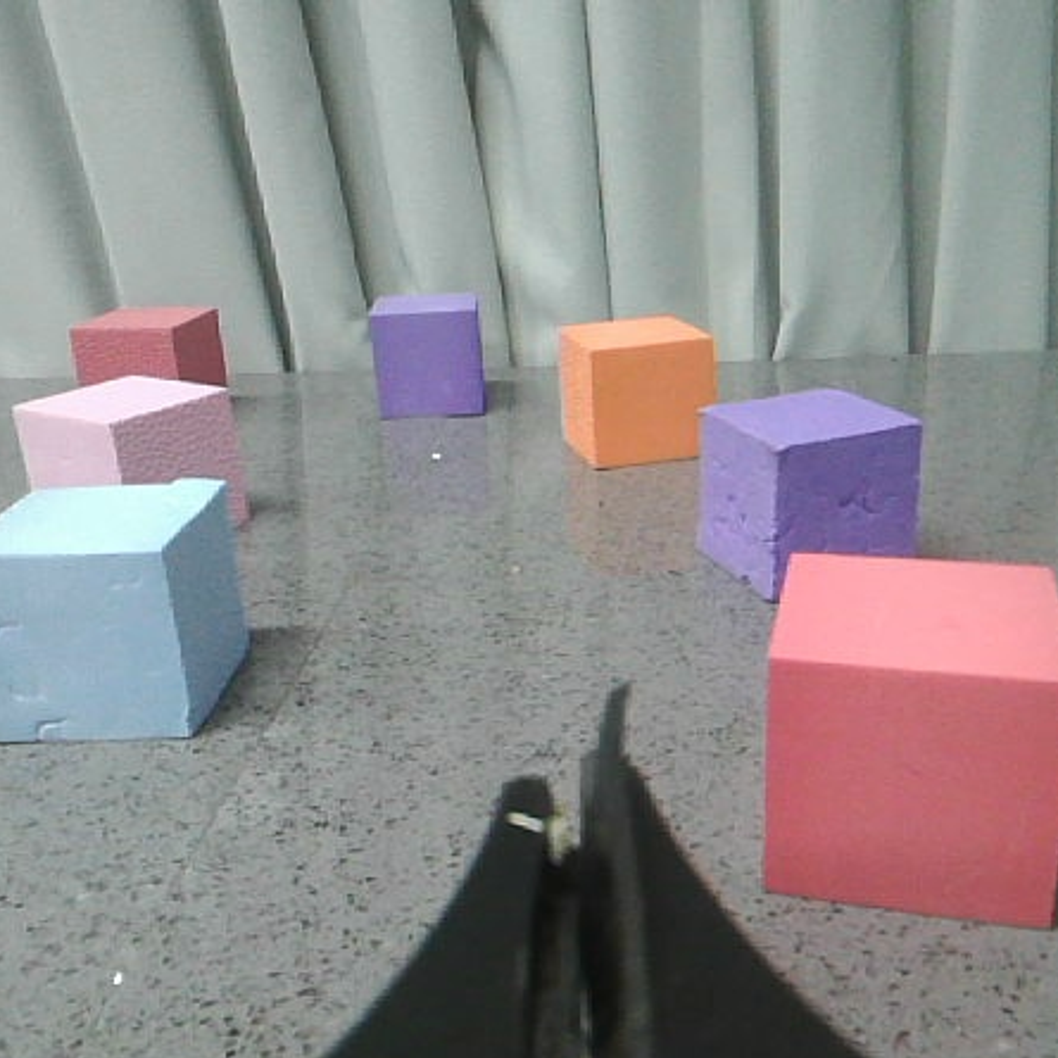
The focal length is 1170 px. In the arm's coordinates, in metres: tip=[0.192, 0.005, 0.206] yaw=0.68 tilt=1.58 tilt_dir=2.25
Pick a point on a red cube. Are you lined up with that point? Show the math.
Red cube: pixel (918, 733)
Where the gripper would land if lowered straight down: below the picture
Offset right in the picture ≈ 0.067 m
Offset up in the picture ≈ 0.116 m
Picture right, in the arm's axes = (cos(yaw), sin(yaw)) = (cos(0.68), sin(0.68)) = (0.778, 0.629)
Picture up, in the arm's axes = (-sin(yaw), cos(yaw)) = (-0.629, 0.778)
Move = offset right × picture right + offset up × picture up = 0.067 × (0.778, 0.629) + 0.116 × (-0.629, 0.778) = (-0.021, 0.132) m
New position = tip + move = (0.192, 0.005) + (-0.021, 0.132) = (0.171, 0.137) m
Length of the move = √((-0.021)² + 0.132²) = 0.134 m
Lined up (within 0.02 m)? 0.134 ≥ 0.02, so no
